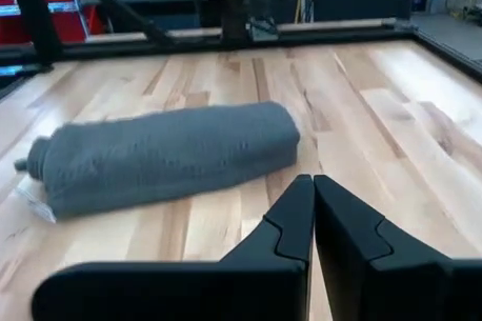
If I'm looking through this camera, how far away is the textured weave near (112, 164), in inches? 11.7 inches
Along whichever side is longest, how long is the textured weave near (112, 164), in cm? 24.1 centimetres
